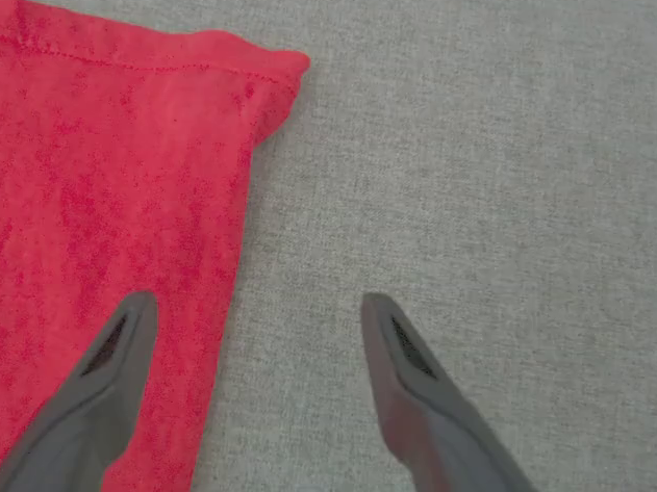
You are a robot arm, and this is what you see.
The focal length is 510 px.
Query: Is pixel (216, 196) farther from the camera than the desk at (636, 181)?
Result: No
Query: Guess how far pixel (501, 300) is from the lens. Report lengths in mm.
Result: The camera sees pixel (501, 300) at a depth of 188 mm.
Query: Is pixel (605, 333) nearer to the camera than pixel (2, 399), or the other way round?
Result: Pixel (2, 399) and pixel (605, 333) differ in depth, and the closer of them is pixel (2, 399).
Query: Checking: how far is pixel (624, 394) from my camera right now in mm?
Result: From the lens, pixel (624, 394) is about 189 mm away.
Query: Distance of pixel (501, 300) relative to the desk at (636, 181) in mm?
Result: As the crow flies, the desk at (636, 181) to pixel (501, 300) is 76 mm.
